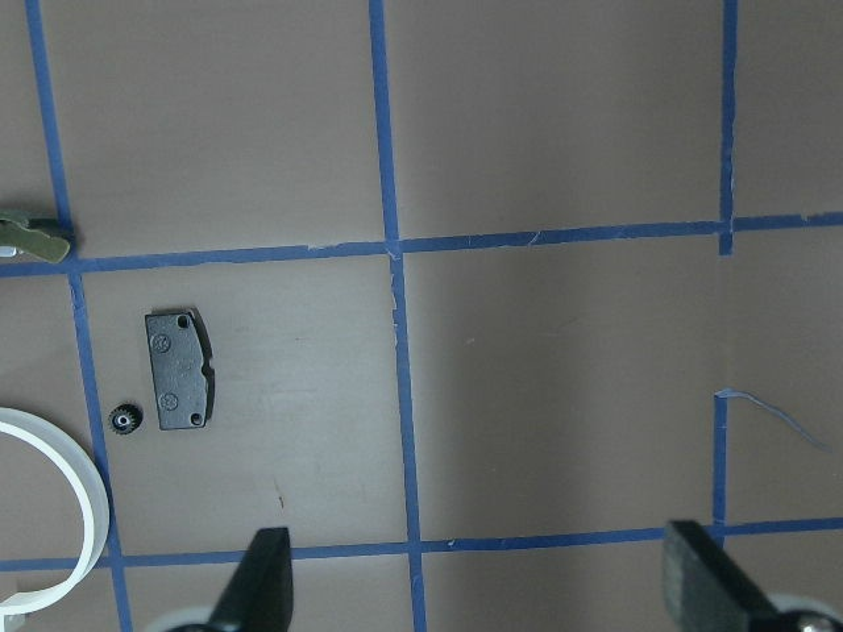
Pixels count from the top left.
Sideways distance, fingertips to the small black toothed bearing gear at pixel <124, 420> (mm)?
Just about 245 mm left.
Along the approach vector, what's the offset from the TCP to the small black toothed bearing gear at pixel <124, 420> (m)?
The small black toothed bearing gear at pixel <124, 420> is 0.300 m ahead.
